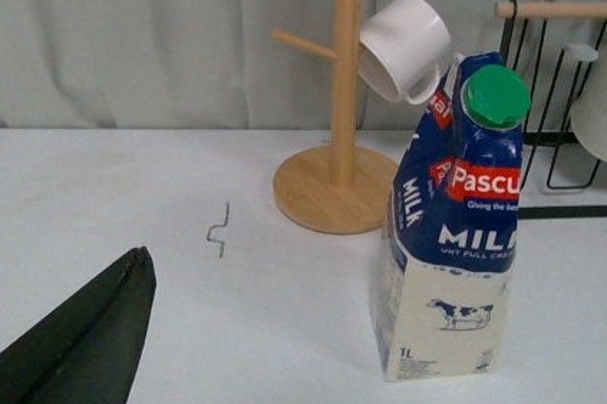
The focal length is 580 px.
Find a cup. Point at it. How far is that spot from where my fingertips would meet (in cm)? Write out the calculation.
Where the fingertips would meet: pixel (376, 253), depth: about 10.2 cm
Cup: pixel (406, 46), depth: about 46.3 cm
Forward = object depth - fingertip depth = 46.3 - 10.2 = 36.1 cm
Right of the fingertips: about 5.6 cm
Down from the fingertips: about -9.2 cm
Total distance = sqrt(forward^2 + right^2 + down^2) = sqrt(36.1^2 + 5.6^2 + (-9.2)^2) = 37.7 cm
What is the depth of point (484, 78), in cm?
27.2
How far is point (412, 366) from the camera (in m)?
0.36
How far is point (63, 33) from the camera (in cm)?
55.0
